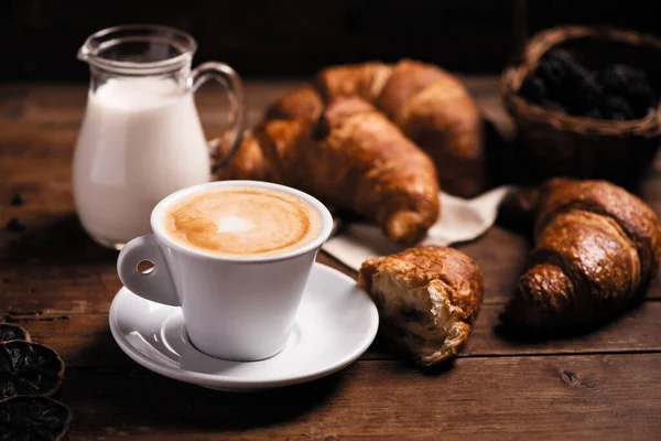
Compared to 3 inches, is the glass milk jug seen at 143,127 wider? Yes or no?

Yes.

What would the white saucer seen at 299,361 measure tip to tip?

5.2 inches.

the white coffee cup seen at 225,282 broader than 2 inches
Yes or no?

Yes.

